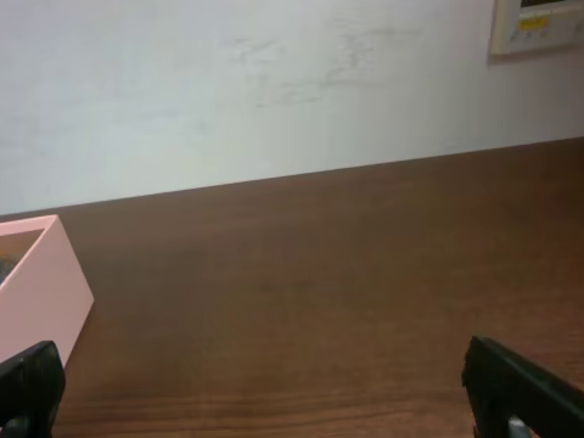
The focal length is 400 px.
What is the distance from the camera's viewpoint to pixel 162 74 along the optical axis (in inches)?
21.20

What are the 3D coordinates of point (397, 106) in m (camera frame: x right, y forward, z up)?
(0.153, 0.594, 0.165)

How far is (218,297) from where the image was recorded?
1.264 feet

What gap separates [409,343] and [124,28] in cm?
50.9

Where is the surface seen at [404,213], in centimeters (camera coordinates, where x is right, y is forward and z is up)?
(13.4, 49.2, 0.7)

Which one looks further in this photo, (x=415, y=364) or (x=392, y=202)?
(x=392, y=202)

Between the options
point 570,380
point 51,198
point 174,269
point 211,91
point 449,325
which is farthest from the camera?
point 51,198

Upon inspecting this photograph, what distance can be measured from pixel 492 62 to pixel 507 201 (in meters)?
0.21

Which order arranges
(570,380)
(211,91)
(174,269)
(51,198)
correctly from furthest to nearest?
(51,198), (211,91), (174,269), (570,380)

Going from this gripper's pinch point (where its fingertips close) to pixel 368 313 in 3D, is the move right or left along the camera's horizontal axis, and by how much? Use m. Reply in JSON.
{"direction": "right", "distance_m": 0.075}

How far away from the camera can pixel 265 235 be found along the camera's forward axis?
18.85 inches

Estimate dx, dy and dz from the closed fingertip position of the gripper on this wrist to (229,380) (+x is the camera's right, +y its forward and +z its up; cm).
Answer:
(-3.9, 20.5, -8.9)

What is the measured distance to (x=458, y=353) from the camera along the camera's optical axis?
307 mm

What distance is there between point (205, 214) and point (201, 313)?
0.654 feet

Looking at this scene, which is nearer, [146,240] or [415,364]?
[415,364]

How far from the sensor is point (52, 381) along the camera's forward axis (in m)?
0.09

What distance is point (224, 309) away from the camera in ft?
1.21

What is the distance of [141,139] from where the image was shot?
0.58m

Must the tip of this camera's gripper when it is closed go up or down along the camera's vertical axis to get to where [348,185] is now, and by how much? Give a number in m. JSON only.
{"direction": "up", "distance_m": 0.082}

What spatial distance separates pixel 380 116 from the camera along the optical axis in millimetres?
599

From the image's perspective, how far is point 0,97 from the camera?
52.8cm

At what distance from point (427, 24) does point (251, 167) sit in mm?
312

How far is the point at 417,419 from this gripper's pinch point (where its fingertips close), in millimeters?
215

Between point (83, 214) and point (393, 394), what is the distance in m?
0.51

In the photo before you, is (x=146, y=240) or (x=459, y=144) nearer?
(x=146, y=240)

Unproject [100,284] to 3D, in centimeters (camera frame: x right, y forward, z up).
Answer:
(-21.4, 42.1, -7.3)

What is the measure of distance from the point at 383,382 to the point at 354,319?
65 mm
